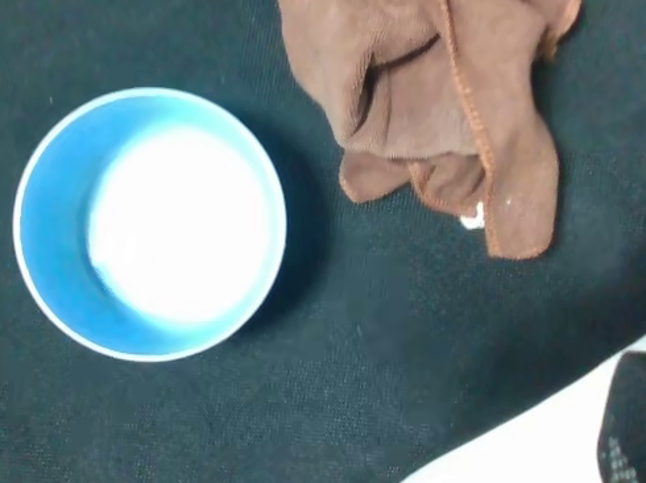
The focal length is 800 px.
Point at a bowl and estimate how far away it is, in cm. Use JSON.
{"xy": [150, 216], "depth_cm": 38.5}
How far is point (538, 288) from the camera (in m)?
0.39
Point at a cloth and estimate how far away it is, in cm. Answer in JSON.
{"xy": [417, 29], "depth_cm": 33.3}
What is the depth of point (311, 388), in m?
0.39
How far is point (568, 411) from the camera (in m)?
0.40
